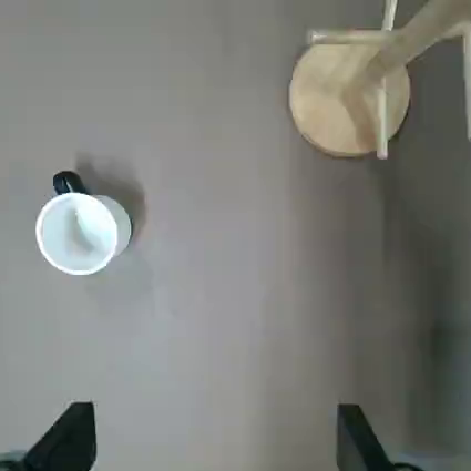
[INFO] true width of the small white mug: 0.10 metres
